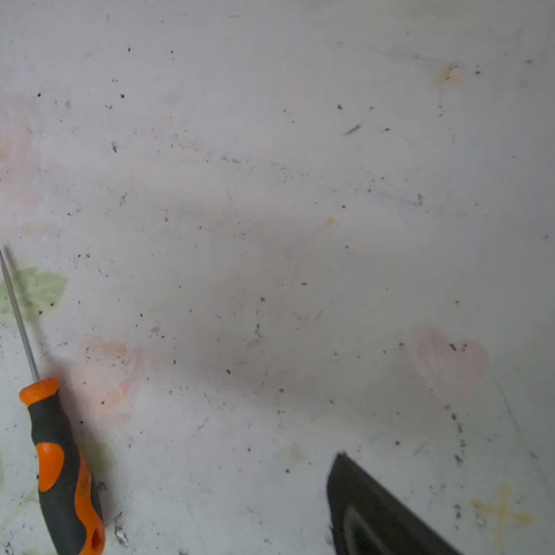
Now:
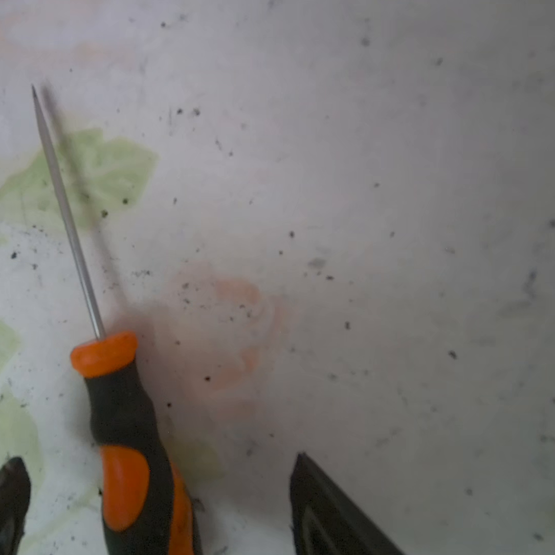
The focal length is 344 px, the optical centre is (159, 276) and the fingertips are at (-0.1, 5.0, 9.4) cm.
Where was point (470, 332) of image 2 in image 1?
[235, 358]
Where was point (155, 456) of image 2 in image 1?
[69, 447]
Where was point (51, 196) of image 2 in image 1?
[9, 305]
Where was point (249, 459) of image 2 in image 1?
[130, 450]
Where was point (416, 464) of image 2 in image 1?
[220, 437]
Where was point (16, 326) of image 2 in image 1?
out of view
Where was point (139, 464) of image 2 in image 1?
[58, 451]
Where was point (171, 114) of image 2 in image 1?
[75, 257]
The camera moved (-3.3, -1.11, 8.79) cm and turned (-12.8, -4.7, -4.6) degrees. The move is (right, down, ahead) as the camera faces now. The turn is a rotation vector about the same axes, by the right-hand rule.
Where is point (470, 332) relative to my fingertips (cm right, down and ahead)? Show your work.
Same point in image 1: (235, 358)
Lens distortion: small
Corrected for the turn = (235, 358) rotated by (12.8, 4.7, 4.6) degrees = (259, 287)
Parallax in x = 259 − 470 = -211 px
Pixels from centre = 259 − 159 = 100 px
Depth = (focal length × move right − pixels from centre × move ahead) ÷ parallax = (344 × (-3.3) − 100 × 8.79) ÷ (-211) = (-1135.2 − 879) ÷ (-211) = -2014.2 ÷ (-211) = 9.5 cm
Right of the camera ≈ 8.6 cm
Down from the camera ≈ 1.4 cm
Offset = (right, down, depth) − fingertips = (8.6, 1.4, 9.5) − (-0.1, 5.0, 9.4) = (8.7, -3.6, 0.1) cm
Between the fingers? no
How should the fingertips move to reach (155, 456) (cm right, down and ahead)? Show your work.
Same point in image 1: (69, 447)
Lens distortion: small
Corrected for the turn = (69, 447) rotated by (12.8, 4.7, 4.6) degrees = (95, 352)
Parallax in y = 352 − 456 = -104 px
Pixels from centre = 352 − 276 = 76 px
Depth = (focal length × move down − pixels from centre × move ahead) ÷ parallax = (344 × (-1.11) − 76 × 8.79) ÷ (-104) = (-381.84 − 668.04) ÷ (-104) = -1049.88 ÷ (-104) = 10.1 cm
Right of the camera ≈ -0.1 cm
Down from the camera ≈ 4.9 cm
Offset = (right, down, depth) − fingertips = (-0.1, 4.9, 10.1) − (-0.1, 5.0, 9.4) = (0.0, -0.1, 0.7) cm
Between the fingers? maybe
